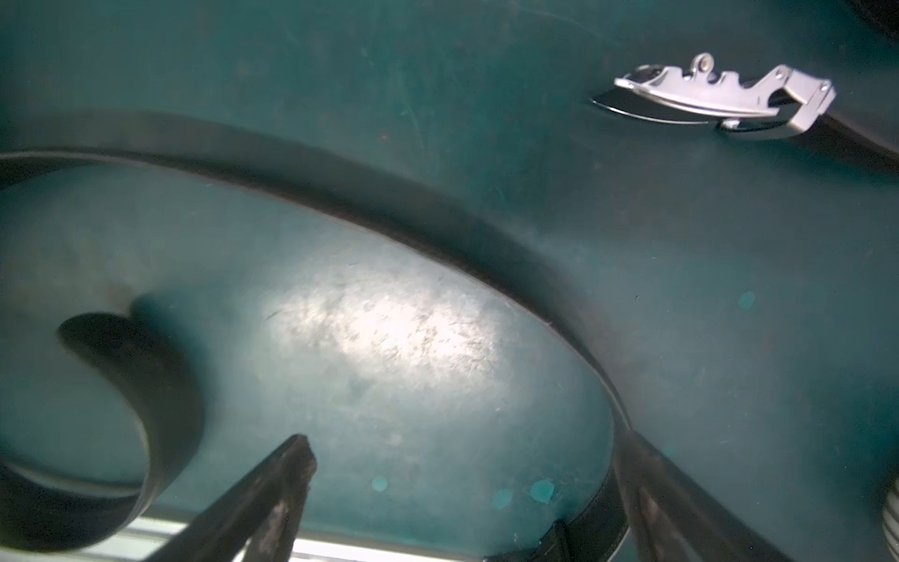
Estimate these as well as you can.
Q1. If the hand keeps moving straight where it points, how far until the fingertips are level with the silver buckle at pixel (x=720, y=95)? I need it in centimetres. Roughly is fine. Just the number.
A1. 8

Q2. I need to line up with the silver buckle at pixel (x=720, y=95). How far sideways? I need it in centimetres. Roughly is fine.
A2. 10 to the right

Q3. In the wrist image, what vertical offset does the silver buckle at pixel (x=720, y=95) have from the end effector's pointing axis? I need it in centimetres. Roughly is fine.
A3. 9 up

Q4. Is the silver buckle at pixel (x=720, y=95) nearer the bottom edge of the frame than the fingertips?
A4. no

